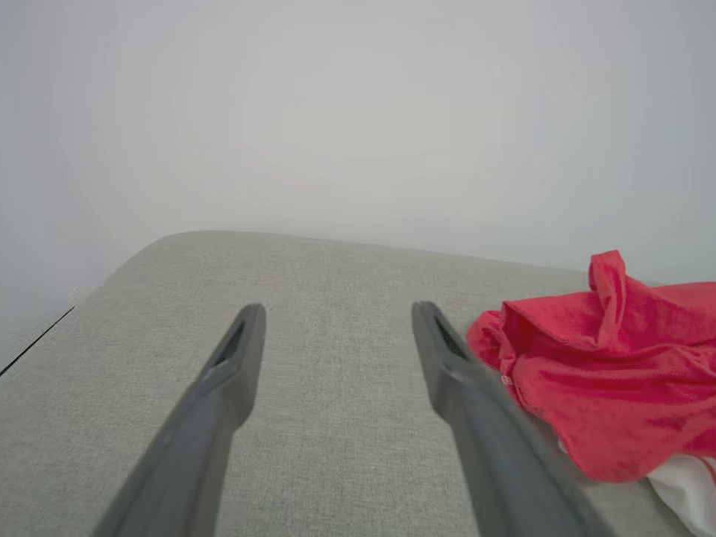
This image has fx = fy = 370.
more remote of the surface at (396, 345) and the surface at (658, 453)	The surface at (396, 345)
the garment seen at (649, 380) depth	222mm
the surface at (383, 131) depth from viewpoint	561mm
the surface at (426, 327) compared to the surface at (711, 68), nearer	The surface at (426, 327)
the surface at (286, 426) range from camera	251mm
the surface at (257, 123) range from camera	550mm
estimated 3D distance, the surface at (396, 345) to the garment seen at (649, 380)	172mm
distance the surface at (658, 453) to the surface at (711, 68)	628mm
